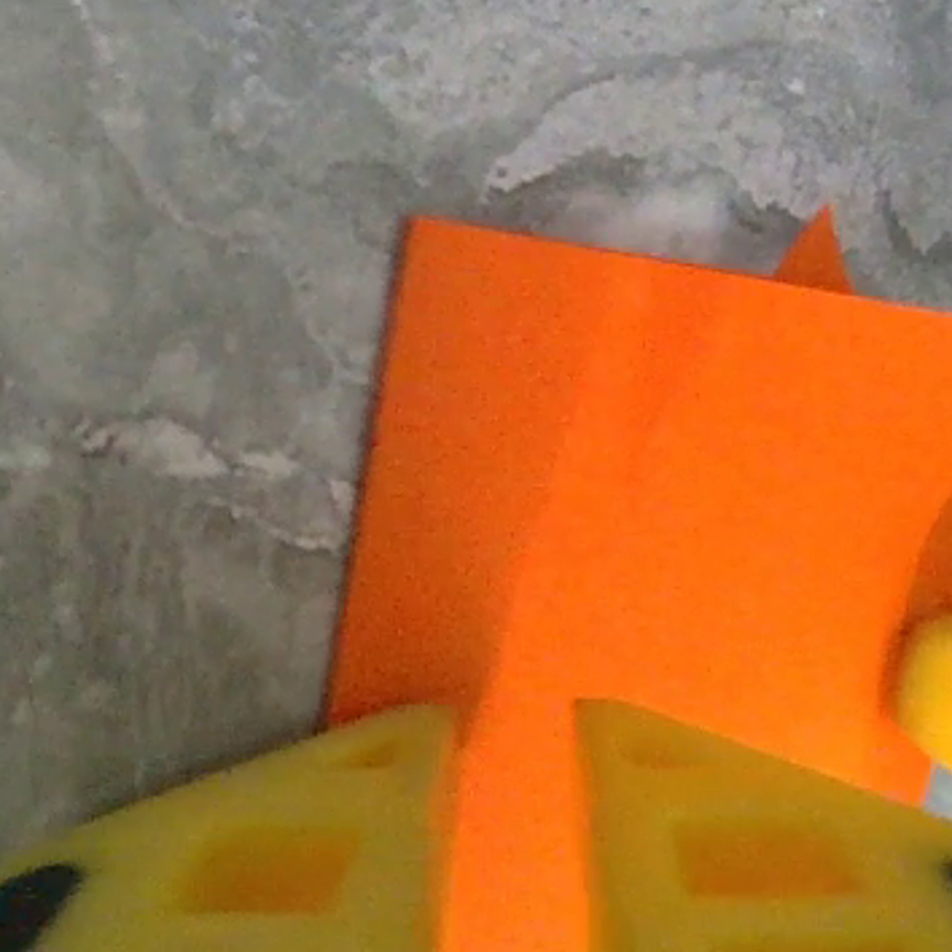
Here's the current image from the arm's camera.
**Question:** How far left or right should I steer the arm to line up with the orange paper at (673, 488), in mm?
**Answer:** right 16 mm

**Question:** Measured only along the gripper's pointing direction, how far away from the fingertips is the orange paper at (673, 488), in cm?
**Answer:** roughly 1.6 cm

